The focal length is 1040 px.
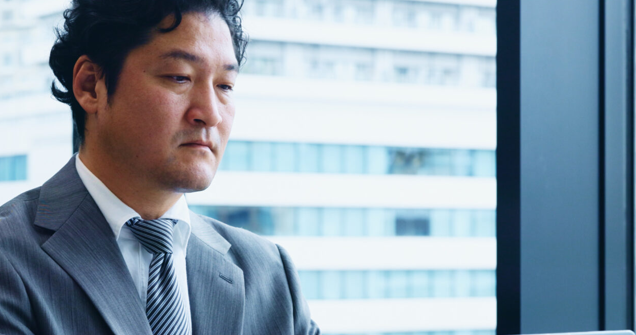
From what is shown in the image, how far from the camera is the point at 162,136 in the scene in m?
1.46

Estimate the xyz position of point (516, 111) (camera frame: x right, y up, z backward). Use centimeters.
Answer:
(32, 9, -172)

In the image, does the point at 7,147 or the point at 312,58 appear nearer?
the point at 312,58

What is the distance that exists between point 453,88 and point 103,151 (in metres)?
0.91

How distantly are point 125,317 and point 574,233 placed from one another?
79 centimetres

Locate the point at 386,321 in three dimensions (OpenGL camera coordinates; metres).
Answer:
(0.15, -0.34, -2.31)

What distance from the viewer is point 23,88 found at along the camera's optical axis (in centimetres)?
336

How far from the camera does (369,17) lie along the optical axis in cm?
232

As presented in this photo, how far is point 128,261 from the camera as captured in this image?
1.48m

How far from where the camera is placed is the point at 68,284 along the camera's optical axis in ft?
4.41

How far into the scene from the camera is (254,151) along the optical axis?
2497 millimetres

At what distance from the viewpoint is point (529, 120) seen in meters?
1.73

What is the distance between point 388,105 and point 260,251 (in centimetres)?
77

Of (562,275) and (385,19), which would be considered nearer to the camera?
(562,275)

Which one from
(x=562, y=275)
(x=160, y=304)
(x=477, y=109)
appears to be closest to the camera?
(x=160, y=304)

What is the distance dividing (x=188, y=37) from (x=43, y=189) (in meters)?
0.30

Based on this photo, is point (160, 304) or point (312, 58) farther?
point (312, 58)

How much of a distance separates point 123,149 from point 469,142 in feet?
2.96

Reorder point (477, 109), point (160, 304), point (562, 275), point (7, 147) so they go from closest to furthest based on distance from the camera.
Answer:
point (160, 304) → point (562, 275) → point (477, 109) → point (7, 147)

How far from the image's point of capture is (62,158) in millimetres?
3110

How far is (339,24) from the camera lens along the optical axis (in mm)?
2375

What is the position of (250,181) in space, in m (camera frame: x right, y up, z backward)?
(-0.16, -0.03, -2.50)

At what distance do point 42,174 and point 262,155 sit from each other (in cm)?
101
